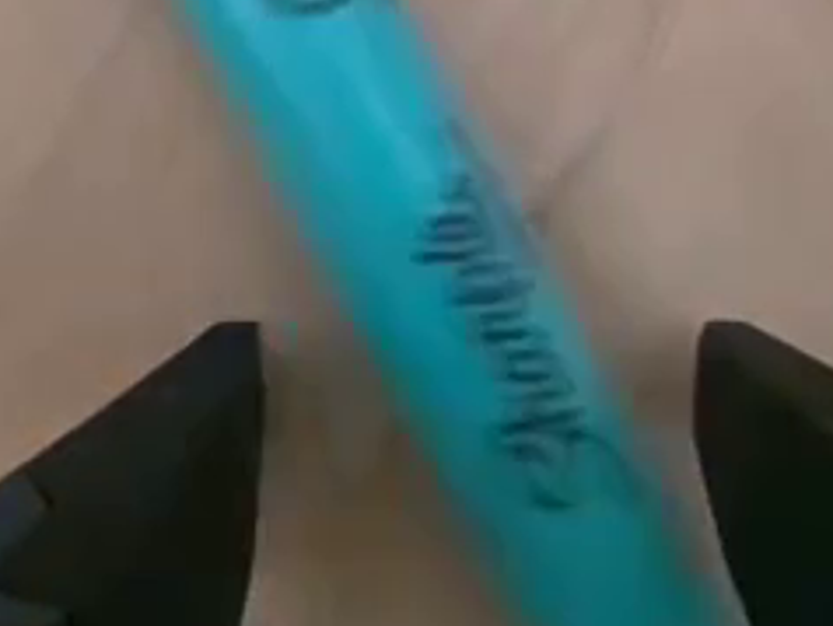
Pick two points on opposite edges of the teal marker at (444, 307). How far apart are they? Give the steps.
Physical span ≈ 1.6 cm
Edge pixels: (370, 349), (539, 256)
Apparent span = √((539 − 370)² + (349 − 256)²) = 193 px
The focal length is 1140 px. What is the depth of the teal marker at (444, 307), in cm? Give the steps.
Depth = focal length × physical span / apparent span = 1140 × 1.6 / 193 = 9.5 cm
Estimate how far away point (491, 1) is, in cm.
11.3
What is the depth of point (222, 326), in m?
0.104
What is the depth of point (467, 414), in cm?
9.4
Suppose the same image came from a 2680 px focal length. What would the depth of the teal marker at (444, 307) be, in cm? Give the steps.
Depth = focal length × physical span / apparent span = 2680 × 1.6 / 193 = 22.2 cm
